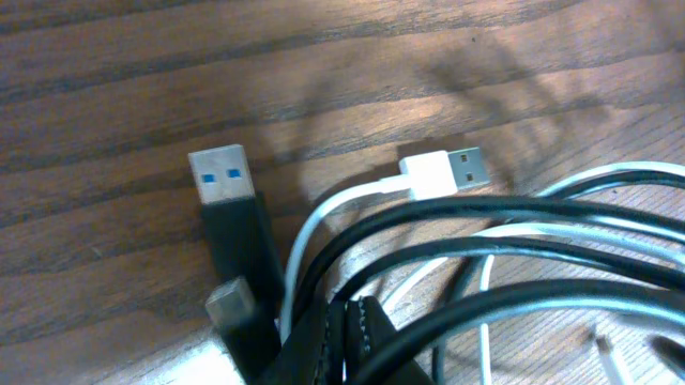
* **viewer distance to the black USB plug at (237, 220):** 8.4 cm
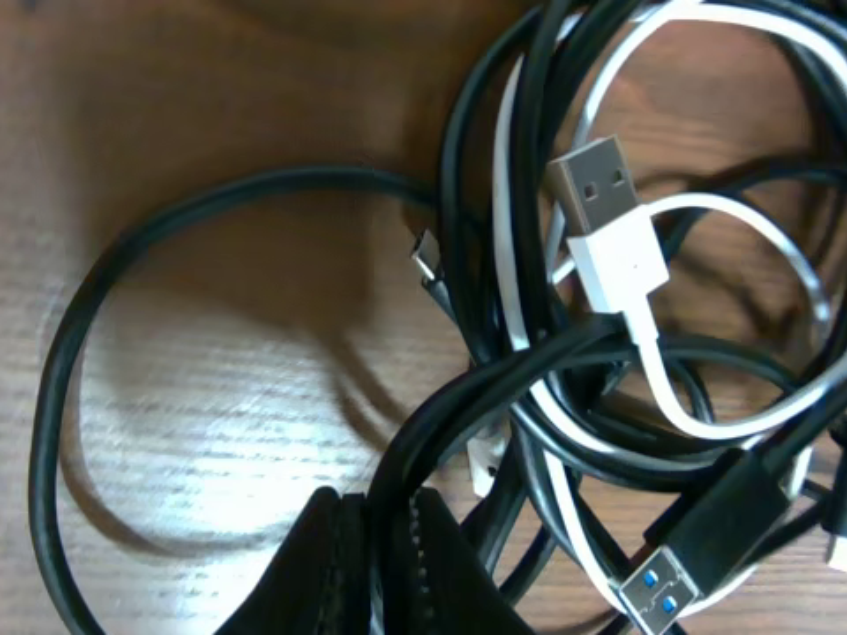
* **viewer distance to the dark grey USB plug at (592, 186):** 8.9 cm
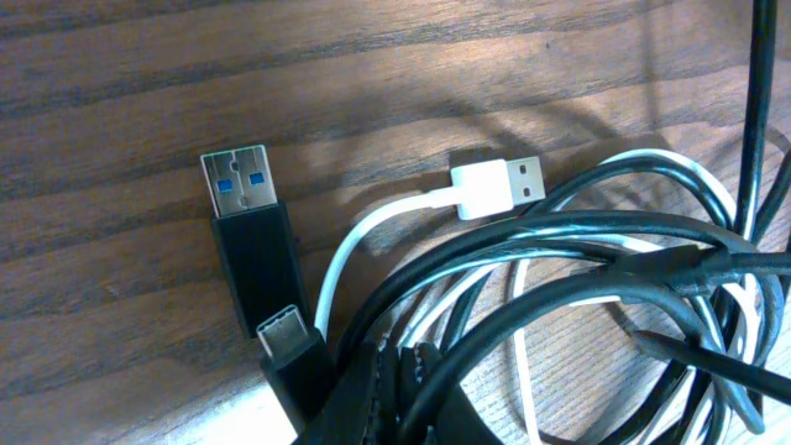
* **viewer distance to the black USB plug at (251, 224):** 8.0 cm
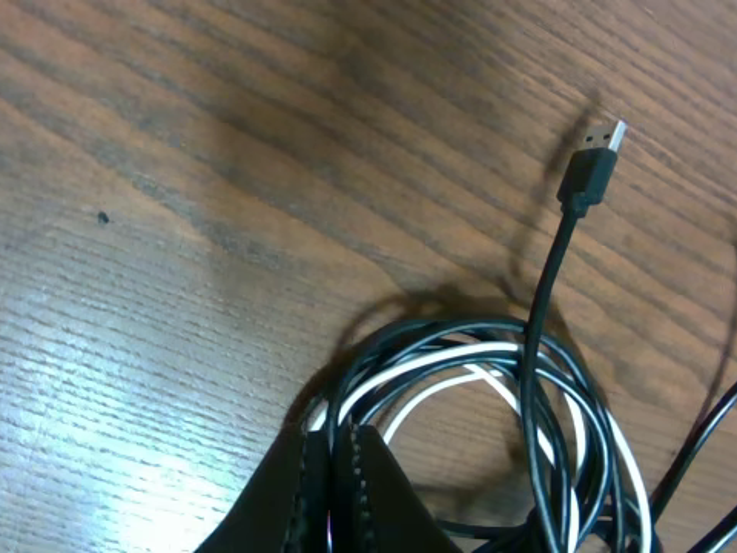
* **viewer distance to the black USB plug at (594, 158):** 16.2 cm
